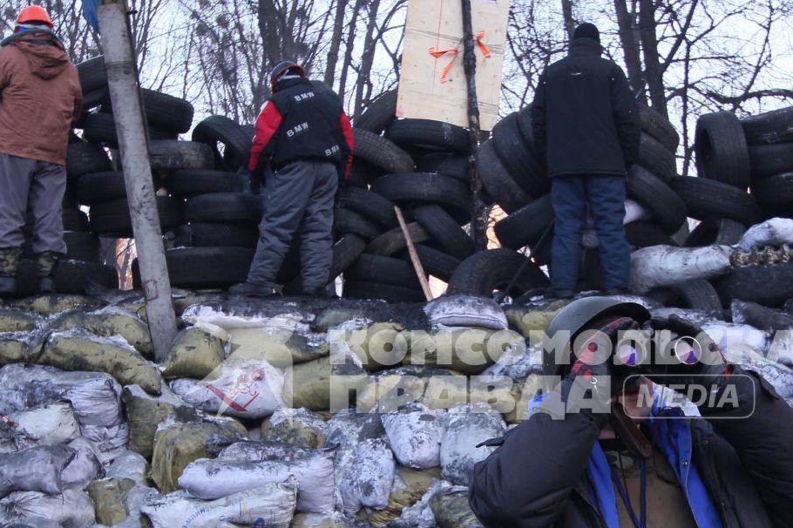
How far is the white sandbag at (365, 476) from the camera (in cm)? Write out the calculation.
Opposite edges: (369, 438), (369, 508)
Physical span ≈ 31.8 cm
Apparent span = 508 − 438 = 70 px
Focal length ≈ 1370 px
Distance from the camera = focal length × physical span ÷ apparent span = 1370 × 31.8 ÷ 70 = 622.4 cm
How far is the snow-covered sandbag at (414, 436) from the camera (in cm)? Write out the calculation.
Opposite edges: (414, 403), (414, 468)
Physical span ≈ 30.0 cm
Apparent span = 468 − 403 = 65 px
Distance from the camera = focal length × physical span ÷ apparent span = 1370 × 30.0 ÷ 65 = 632.3 cm
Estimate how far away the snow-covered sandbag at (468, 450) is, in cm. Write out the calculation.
Opposite edges: (489, 405), (441, 475)
Physical span ≈ 39.0 cm
Apparent span = √((489 − 441)² + (475 − 405)²) = 85 px
Distance from the camera = focal length × physical span ÷ apparent span = 1370 × 39.0 ÷ 85 = 628.6 cm
